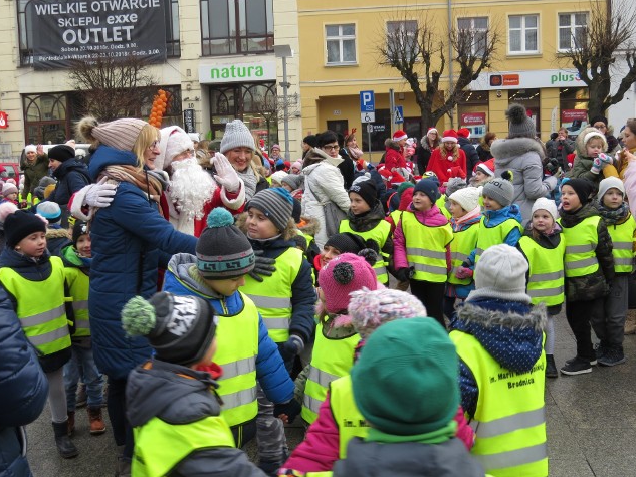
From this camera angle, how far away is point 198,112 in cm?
3449

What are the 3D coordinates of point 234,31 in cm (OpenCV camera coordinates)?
(-374, -929, 3449)

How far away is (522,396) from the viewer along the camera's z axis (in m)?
3.28

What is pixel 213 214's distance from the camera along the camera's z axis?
375 cm

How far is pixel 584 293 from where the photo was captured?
6.61 m

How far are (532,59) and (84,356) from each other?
105 feet

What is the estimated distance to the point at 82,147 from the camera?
22.2m

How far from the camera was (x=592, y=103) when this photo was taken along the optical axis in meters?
25.3

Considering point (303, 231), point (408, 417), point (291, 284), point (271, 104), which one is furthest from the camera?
point (271, 104)

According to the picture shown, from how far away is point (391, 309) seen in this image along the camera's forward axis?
2969 mm

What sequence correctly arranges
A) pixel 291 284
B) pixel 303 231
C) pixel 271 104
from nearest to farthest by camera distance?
pixel 291 284
pixel 303 231
pixel 271 104

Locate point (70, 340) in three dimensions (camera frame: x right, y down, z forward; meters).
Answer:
(-1.80, 0.75, 5.60)

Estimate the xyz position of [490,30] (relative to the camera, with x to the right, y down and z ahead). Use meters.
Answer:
(7.59, -9.14, 33.76)

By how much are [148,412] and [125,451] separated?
87.4 inches

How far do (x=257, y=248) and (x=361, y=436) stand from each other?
86.2 inches

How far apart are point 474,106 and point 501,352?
33.2 metres

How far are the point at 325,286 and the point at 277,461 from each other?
3.14 feet

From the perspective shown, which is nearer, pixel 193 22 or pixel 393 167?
pixel 393 167

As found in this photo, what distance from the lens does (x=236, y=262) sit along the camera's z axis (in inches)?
144

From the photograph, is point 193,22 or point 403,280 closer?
point 403,280

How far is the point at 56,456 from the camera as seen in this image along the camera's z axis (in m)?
5.42

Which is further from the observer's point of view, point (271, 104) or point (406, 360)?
point (271, 104)

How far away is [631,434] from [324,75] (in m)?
30.8
